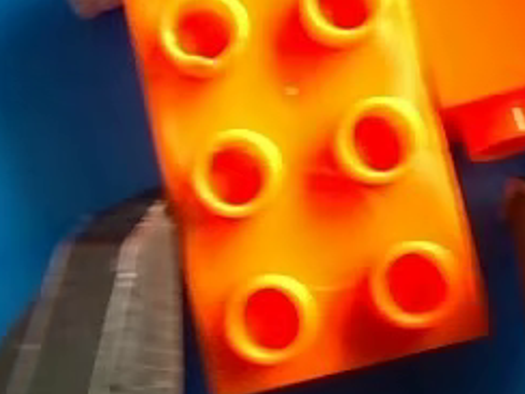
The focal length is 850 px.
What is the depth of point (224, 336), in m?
0.089
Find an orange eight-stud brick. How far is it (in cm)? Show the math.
Location: (282, 100)
Endpoints: (151, 131), (424, 68)
Size in pixels = √((424 − 151)² + (131 − 68)²) = 280 px
Actual size ≈ 3.1 cm
Distance = focal length × actual size / size in pixels = 850 × 3.1 / 280 = 9.4 cm
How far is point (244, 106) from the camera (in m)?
0.093
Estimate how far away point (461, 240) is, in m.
0.090
